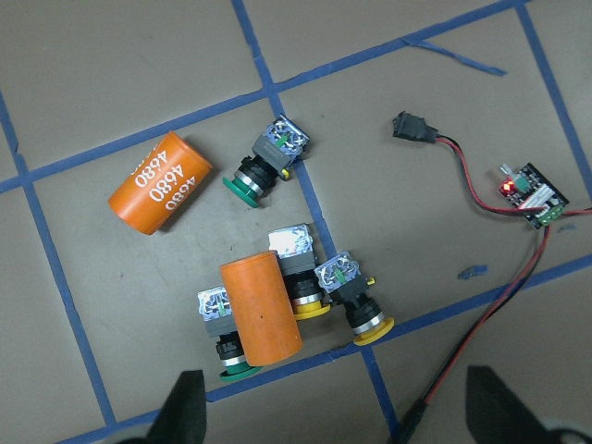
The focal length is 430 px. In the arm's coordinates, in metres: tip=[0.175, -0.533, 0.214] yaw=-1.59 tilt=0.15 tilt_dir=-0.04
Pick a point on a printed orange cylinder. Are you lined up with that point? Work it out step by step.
Printed orange cylinder: at (169, 173)
Spot straight below the gripper: (315, 302)
Offset right in the image ≈ -0.115 m
Offset up in the image ≈ 0.107 m
Image right, in the arm's axes = (cos(yaw), sin(yaw)) = (cos(-1.59), sin(-1.59)) = (-0.019, -1.000)
Image up, in the arm's axes = (-sin(yaw), cos(yaw)) = (1.000, -0.019)
Move = offset right * image right + offset up * image up = -0.115 * (-0.019, -1.000) + 0.107 * (1.000, -0.019) = (0.109, 0.113) m
New position = tip + move = (0.175, -0.533) + (0.109, 0.113) = (0.284, -0.420) m
Length of the move = sqrt(0.109^2 + 0.113^2) = 0.157 m
Lined up (within 0.02 m)? 0.157 >= 0.02, so no
